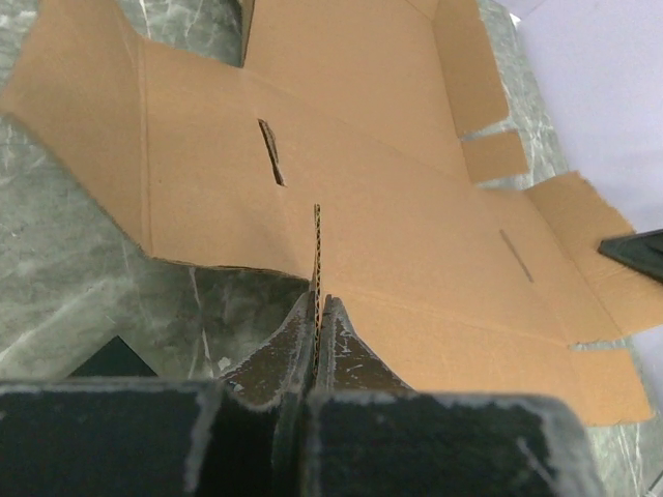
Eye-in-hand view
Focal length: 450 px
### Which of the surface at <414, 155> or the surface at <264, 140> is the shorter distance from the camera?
surface at <264, 140>

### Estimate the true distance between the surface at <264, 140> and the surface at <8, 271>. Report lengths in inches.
5.5

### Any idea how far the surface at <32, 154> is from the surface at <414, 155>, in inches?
11.3

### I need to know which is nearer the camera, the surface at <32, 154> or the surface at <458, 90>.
surface at <32, 154>

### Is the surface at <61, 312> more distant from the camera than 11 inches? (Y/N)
N.

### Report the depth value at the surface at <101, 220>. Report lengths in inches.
9.7

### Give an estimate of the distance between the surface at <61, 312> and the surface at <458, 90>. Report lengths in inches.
16.8

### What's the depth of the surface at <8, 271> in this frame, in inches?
8.5

